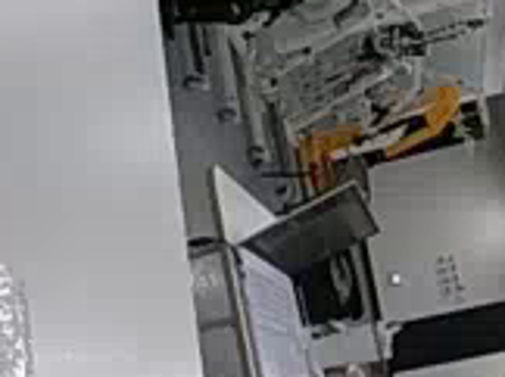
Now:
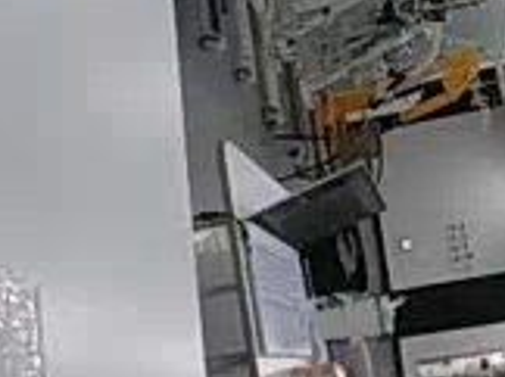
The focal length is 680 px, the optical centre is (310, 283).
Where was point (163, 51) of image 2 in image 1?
[150, 62]
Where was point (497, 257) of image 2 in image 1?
[487, 287]
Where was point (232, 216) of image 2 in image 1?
[224, 242]
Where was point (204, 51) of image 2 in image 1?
[189, 91]
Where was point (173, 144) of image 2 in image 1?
[163, 155]
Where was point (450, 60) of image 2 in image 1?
[431, 95]
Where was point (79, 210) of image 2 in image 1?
[67, 212]
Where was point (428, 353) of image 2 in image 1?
out of view
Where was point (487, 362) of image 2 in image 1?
out of view
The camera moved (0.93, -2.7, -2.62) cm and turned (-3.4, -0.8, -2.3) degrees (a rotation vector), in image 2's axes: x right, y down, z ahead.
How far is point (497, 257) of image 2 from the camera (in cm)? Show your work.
Same point in image 1: (487, 287)
Lens distortion: small
With the camera's turn undone = (487, 287) rotated by (3.4, 0.8, 2.3) degrees = (498, 254)
Shift in y = 254 - 257 = -3 px, too small to triangulate
Depth by eye ≈ 928.6 cm
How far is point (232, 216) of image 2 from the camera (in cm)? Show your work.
Same point in image 1: (224, 242)
Lens distortion: small
With the camera's turn undone = (224, 242) rotated by (3.4, 0.8, 2.3) degrees = (236, 198)
Shift in y = 198 - 216 = -18 px
Pixels from centre = 198 - 283 = -85 px
Depth = (focal length × move down - pixels from centre × move ahead) / shift = (680 × (-2.7) - (-85) × (-2.62)) / (-18) = (-1836 - 222.7) / (-18) = -2058.7 / (-18) = 114.4 cm
